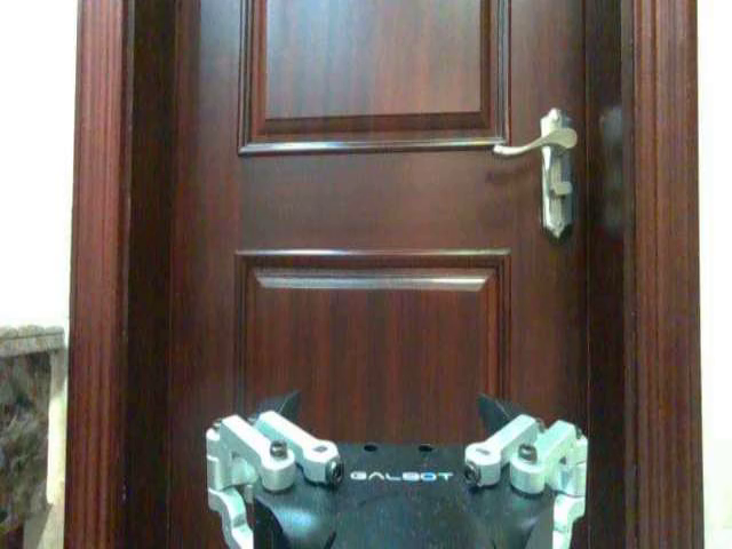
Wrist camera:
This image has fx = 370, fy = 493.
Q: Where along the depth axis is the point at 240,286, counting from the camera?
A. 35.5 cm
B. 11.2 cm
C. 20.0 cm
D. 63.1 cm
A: D
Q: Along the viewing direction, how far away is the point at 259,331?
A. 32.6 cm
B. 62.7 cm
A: B
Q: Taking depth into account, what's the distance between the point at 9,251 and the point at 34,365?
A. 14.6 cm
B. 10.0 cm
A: A
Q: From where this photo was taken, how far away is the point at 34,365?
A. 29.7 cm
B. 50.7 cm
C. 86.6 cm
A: B
